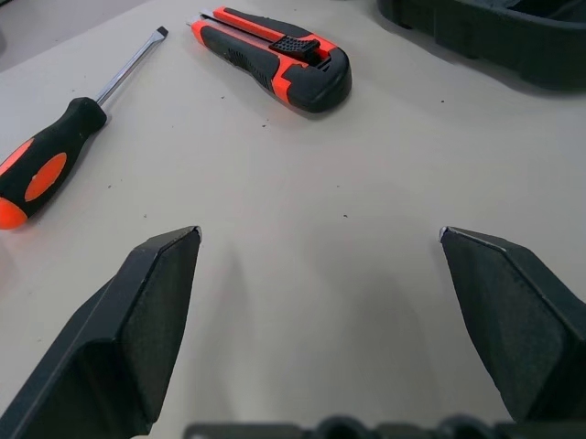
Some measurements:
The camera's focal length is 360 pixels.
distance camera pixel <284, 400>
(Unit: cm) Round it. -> ~10 cm
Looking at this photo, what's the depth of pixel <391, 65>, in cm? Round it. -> ~17 cm
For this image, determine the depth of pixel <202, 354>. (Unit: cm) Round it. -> ~11 cm
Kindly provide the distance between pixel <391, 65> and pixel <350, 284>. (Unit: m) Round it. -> ~0.11 m
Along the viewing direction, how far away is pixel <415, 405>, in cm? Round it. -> ~9 cm
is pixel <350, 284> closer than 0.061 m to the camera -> no
